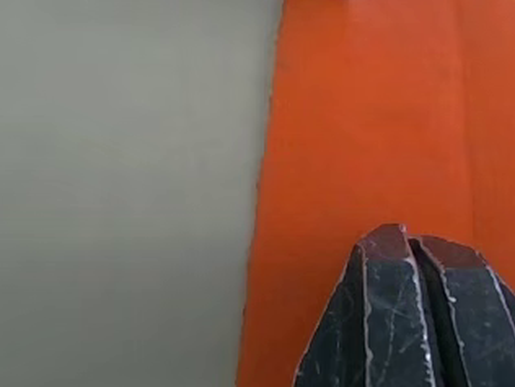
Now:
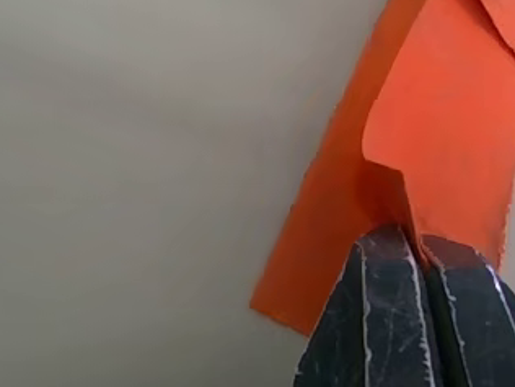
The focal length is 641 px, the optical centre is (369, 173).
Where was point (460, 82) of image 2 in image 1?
[381, 76]
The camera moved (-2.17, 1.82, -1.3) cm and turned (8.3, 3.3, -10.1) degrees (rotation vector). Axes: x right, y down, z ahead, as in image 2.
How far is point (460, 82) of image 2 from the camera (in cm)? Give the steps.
In image 1: (381, 76)
Lens distortion: small
With the camera's turn undone = (381, 76) rotated by (-8.3, -3.3, 10.1) degrees = (353, 169)
Parallax in x = 353 - 460 = -107 px
Pixels from centre = 353 - 369 = -16 px
Depth = (focal length * move right - pixels from centre * move ahead) / parallax = (641 * (-2.17) - (-16) * (-1.3)) / (-107) = (-1390.97 - 20.8) / (-107) = -1411.77 / (-107) = 13.2 cm
